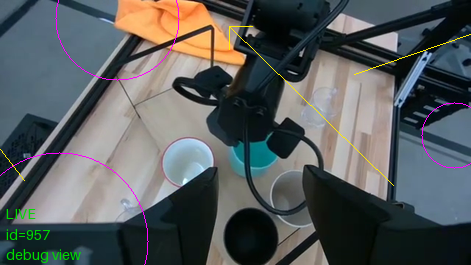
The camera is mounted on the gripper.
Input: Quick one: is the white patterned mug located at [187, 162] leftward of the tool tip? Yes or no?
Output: Yes
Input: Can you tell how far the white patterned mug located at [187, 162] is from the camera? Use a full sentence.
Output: The depth of the white patterned mug located at [187, 162] is 454 mm.
